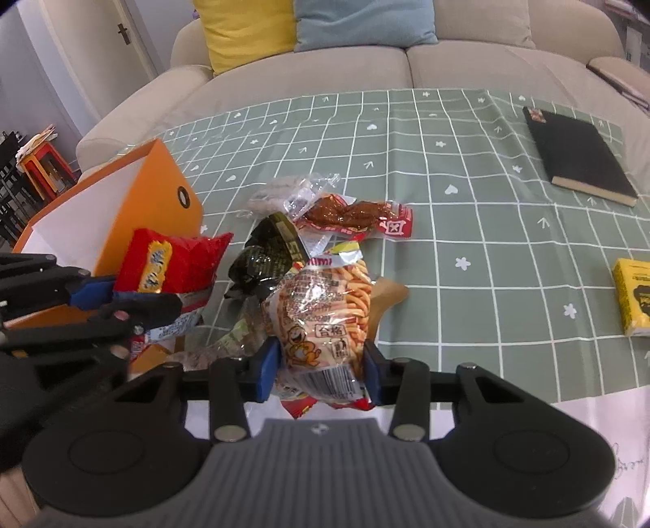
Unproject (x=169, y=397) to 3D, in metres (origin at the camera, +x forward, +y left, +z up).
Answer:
(0.068, 0.040, -0.032)

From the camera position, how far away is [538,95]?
1.299 ft

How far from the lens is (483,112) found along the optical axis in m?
0.379

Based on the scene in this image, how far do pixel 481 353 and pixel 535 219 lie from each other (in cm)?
15.9

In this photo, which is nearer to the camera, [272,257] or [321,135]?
[272,257]

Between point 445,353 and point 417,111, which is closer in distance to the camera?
point 445,353

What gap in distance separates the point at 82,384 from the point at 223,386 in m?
0.049

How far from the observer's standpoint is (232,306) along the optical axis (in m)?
0.265

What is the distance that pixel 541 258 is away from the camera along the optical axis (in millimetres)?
221

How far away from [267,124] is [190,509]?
55.3 centimetres

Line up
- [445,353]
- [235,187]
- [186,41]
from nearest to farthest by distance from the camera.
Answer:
[445,353], [235,187], [186,41]

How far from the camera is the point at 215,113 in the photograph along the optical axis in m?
0.598

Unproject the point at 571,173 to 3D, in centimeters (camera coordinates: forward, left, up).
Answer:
(25.8, -29.9, 12.0)

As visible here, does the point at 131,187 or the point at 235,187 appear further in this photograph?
the point at 235,187

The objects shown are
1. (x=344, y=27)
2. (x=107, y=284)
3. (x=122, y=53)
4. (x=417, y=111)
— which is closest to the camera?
(x=107, y=284)

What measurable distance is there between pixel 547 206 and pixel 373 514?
33.3 cm

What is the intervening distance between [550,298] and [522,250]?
0.175 ft

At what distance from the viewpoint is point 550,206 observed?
9.82 inches

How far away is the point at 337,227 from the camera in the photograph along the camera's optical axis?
0.267 m

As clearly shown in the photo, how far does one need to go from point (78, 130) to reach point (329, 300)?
2.539 m

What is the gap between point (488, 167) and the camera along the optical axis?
0.987 feet

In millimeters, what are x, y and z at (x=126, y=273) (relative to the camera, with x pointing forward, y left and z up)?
(134, 101, 0)

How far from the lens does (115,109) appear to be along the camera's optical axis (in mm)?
772
